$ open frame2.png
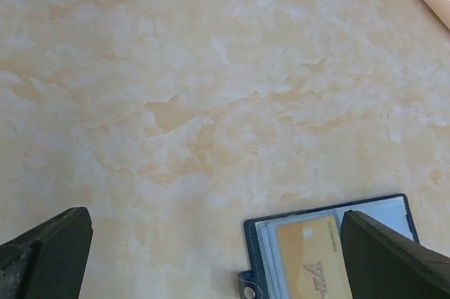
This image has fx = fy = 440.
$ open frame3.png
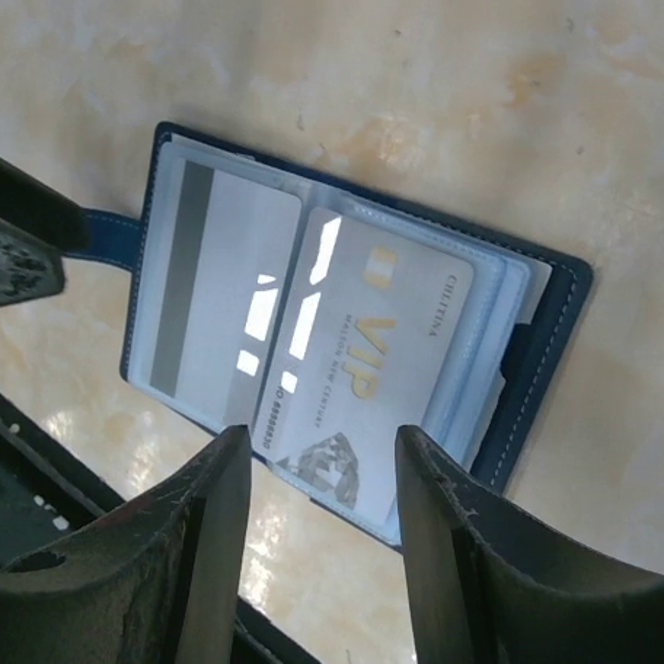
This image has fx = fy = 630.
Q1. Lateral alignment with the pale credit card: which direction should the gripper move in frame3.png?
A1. right

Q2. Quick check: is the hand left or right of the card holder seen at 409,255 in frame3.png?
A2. left

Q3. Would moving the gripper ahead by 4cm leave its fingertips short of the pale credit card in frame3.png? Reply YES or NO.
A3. YES

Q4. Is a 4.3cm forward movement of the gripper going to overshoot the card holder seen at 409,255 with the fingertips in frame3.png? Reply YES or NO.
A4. NO

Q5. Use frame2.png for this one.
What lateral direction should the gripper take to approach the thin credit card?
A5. right

